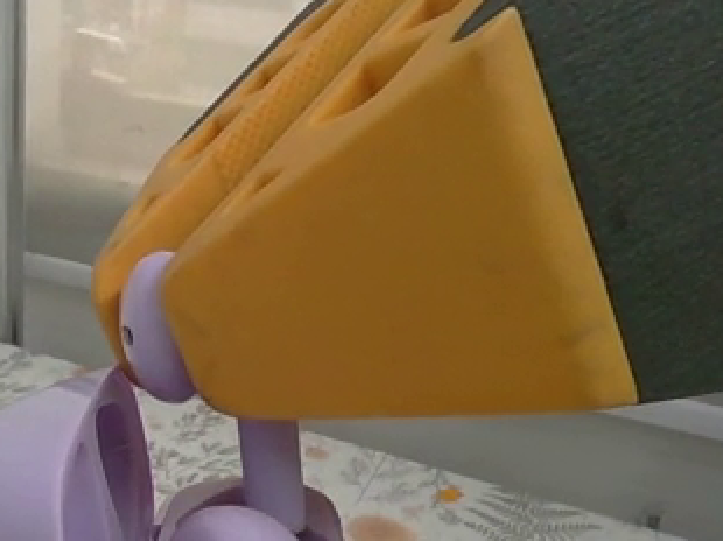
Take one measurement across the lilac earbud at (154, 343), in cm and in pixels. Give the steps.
Real size ≈ 1.4 cm
Opposite edges: (142, 261), (163, 399)
Apparent size = √((163 − 142)² + (399 − 261)²) = 140 px
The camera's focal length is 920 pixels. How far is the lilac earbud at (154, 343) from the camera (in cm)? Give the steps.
Distance from the camera = focal length × real size ÷ apparent size = 920 × 1.4 ÷ 140 = 9.2 cm
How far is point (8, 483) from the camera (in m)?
0.07
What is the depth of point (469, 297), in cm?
7.7
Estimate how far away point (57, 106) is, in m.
0.93
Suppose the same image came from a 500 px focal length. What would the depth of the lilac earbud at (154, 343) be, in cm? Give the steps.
Distance from the camera = focal length × real size ÷ apparent size = 500 × 1.4 ÷ 140 = 5.0 cm
